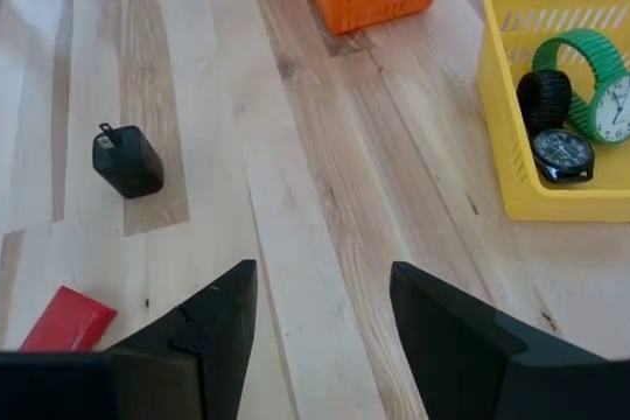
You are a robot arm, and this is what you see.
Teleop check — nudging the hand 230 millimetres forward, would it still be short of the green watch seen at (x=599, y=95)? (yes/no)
no
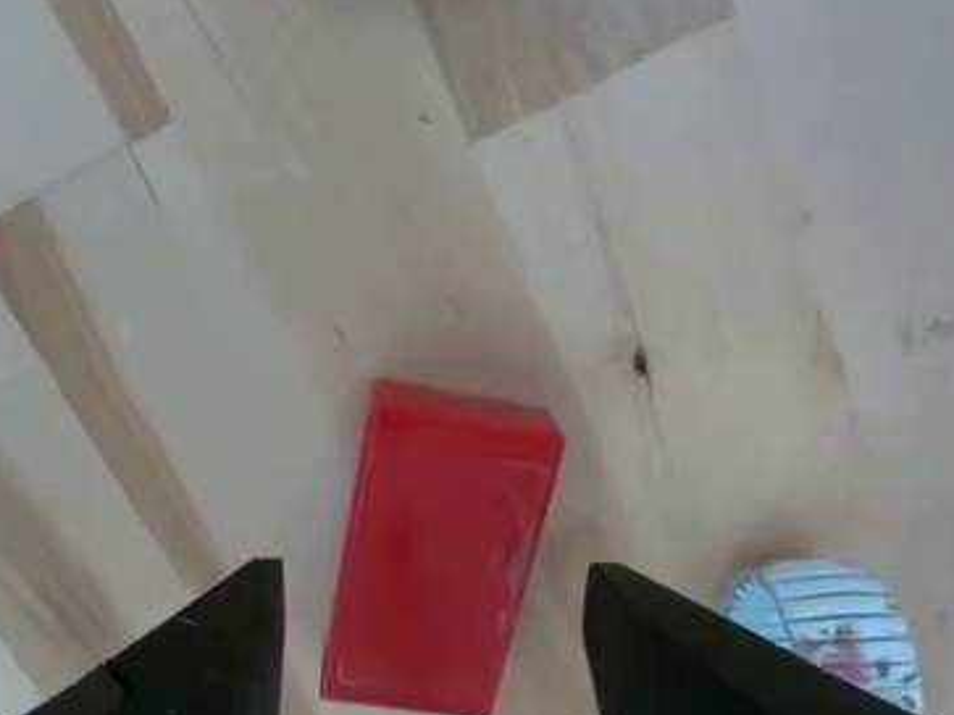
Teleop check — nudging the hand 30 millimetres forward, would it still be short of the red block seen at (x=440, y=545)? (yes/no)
yes
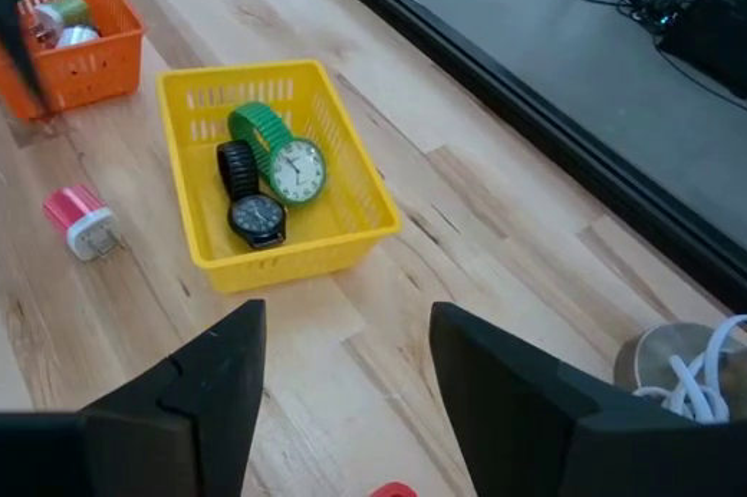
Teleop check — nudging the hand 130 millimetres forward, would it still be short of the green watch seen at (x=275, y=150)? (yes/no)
yes
